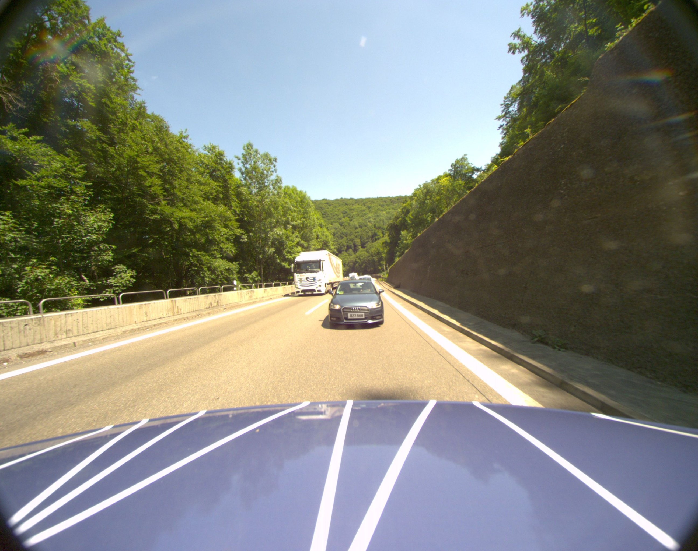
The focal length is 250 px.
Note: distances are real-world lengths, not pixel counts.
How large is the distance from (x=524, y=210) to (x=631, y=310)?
369cm

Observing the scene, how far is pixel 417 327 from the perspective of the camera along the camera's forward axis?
7673 millimetres

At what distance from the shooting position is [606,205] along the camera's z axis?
4.00 meters

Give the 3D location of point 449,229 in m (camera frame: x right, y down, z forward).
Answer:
(4.99, -2.42, 12.31)

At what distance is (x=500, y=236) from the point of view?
7107 mm

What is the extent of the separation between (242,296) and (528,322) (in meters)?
15.4

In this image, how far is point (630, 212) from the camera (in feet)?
11.8

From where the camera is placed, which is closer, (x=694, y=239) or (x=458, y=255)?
(x=694, y=239)

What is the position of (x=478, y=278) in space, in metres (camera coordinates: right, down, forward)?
(4.08, 0.02, 7.82)

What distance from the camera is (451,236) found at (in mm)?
11705

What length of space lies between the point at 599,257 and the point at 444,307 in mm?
6469

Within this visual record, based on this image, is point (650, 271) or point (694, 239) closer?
point (694, 239)

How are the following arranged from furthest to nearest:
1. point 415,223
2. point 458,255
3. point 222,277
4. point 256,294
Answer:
point 415,223 > point 222,277 > point 256,294 > point 458,255

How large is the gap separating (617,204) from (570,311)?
5.96 ft

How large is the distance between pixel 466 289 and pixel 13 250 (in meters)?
18.7

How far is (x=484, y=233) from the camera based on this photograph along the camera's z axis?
26.6 ft

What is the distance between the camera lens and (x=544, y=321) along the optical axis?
469 centimetres

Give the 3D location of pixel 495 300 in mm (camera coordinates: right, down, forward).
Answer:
(3832, 597, 6469)

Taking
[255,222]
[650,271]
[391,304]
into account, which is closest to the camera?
[650,271]

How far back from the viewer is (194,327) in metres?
8.91

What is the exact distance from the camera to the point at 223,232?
2576cm

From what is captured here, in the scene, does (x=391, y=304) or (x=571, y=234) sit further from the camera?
(x=391, y=304)

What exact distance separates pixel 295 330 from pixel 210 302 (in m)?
7.45
